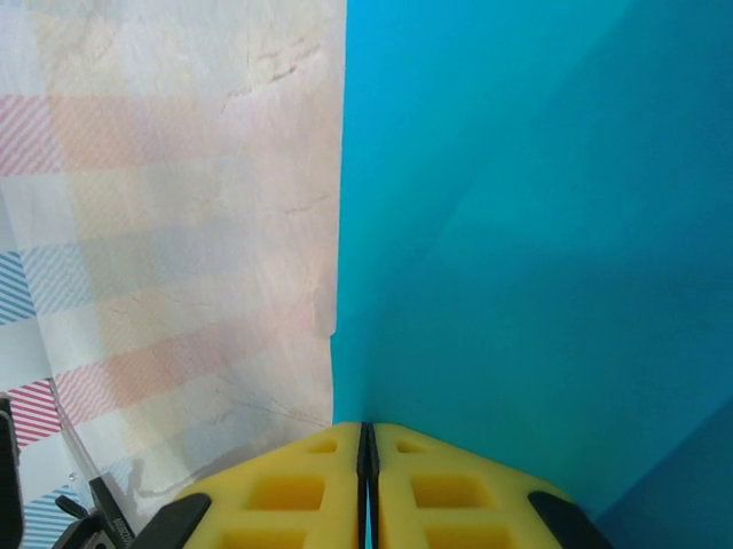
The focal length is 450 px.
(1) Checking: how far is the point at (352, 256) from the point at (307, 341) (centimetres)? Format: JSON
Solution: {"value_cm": 3.4}
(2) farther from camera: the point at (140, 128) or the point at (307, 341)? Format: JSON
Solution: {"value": "point at (140, 128)"}
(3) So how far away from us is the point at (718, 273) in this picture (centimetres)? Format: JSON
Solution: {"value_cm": 4.5}
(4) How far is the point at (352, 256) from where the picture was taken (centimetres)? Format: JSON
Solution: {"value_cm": 8.1}
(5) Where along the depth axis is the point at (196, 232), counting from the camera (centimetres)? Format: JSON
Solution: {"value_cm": 13.8}
